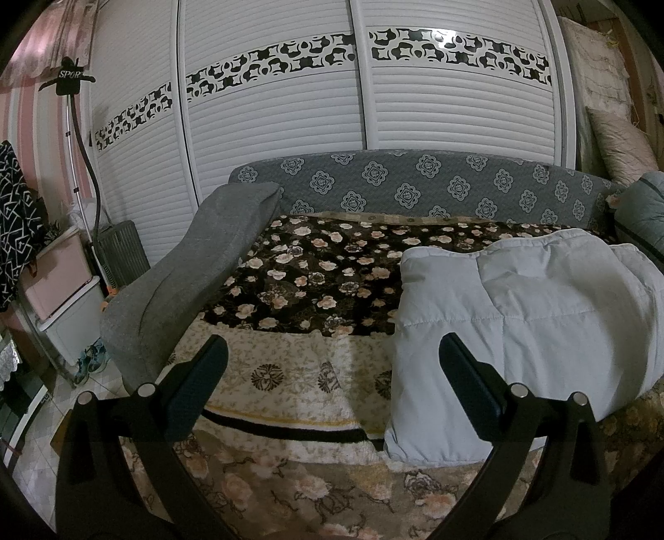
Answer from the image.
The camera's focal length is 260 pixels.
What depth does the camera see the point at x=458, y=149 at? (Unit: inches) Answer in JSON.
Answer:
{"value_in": 34.1}
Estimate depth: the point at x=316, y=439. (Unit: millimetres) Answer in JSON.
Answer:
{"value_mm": 248}
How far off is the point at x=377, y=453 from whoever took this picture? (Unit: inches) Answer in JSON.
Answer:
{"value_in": 9.0}
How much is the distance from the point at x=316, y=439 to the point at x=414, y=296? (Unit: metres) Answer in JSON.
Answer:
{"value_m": 0.192}
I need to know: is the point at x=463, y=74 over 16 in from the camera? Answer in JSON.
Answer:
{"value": true}
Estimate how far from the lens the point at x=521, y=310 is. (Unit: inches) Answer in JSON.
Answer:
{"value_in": 8.0}
